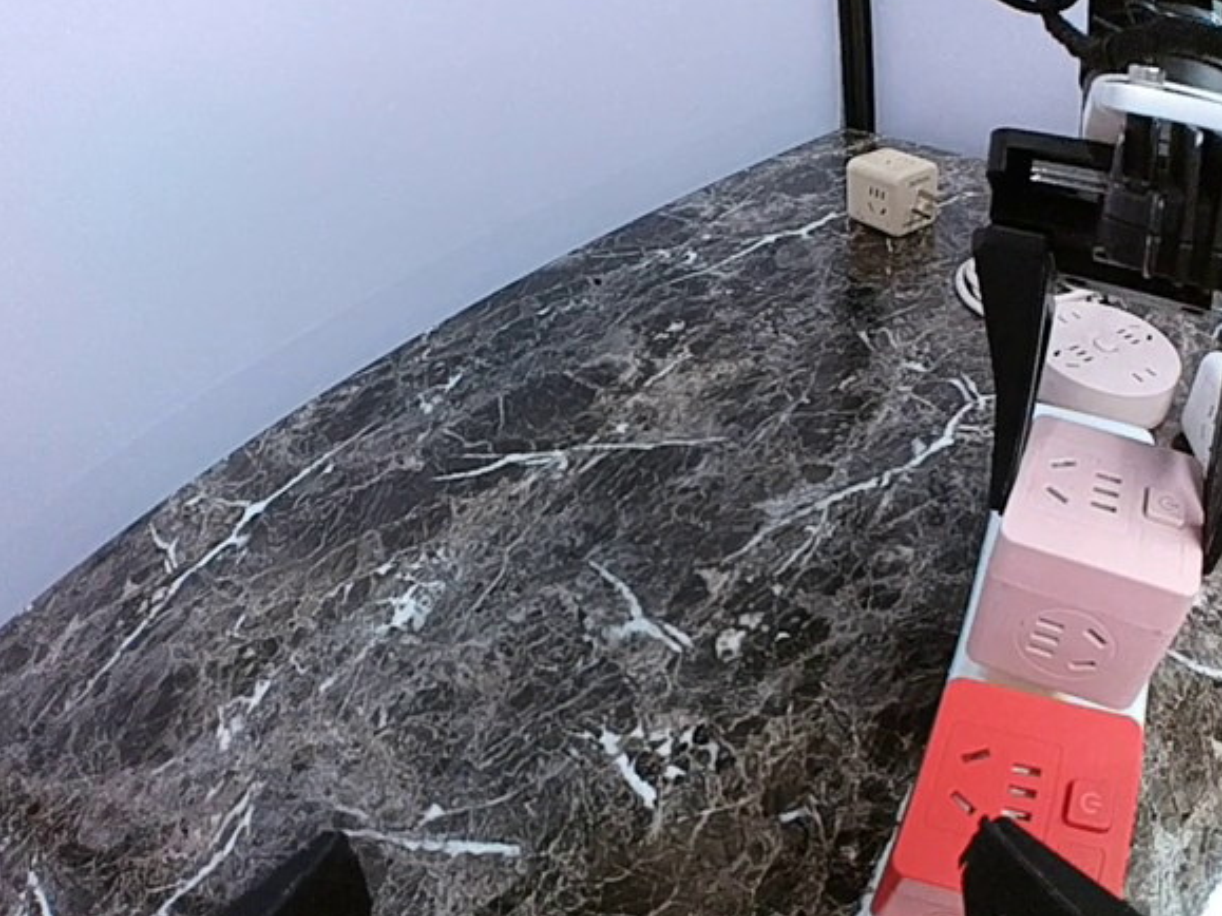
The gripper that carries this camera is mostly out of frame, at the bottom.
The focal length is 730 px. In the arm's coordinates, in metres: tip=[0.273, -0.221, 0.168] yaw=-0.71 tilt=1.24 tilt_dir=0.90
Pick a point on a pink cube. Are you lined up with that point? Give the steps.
Pink cube: pixel (1098, 558)
Where the gripper would land if lowered vertically: below the picture
Offset right in the picture: about 0.108 m
Offset up in the picture: about 0.075 m
Picture right, in the arm's axes = (cos(yaw), sin(yaw)) = (cos(-0.71), sin(-0.71)) = (0.758, -0.652)
Picture up, in the arm's axes = (-sin(yaw), cos(yaw)) = (0.652, 0.758)
Move = offset right * picture right + offset up * picture up = 0.108 * (0.758, -0.652) + 0.075 * (0.652, 0.758) = (0.131, -0.014) m
New position = tip + move = (0.273, -0.221) + (0.131, -0.014) = (0.404, -0.235) m
Length of the move = sqrt(0.131^2 + (-0.014)^2) = 0.132 m
Lined up (within 0.02 m)? 0.132 >= 0.02, so no
